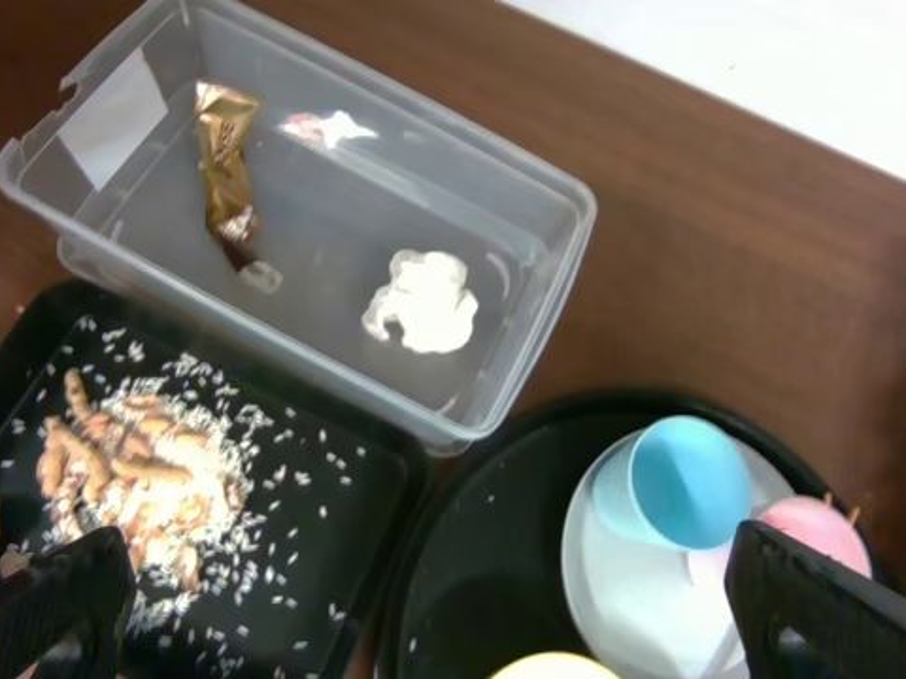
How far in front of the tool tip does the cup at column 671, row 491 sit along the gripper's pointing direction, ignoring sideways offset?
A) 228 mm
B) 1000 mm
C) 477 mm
A
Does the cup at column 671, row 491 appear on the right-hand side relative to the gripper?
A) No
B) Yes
B
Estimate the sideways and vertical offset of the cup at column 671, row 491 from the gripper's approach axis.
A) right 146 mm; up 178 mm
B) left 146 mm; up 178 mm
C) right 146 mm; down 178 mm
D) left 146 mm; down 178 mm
C
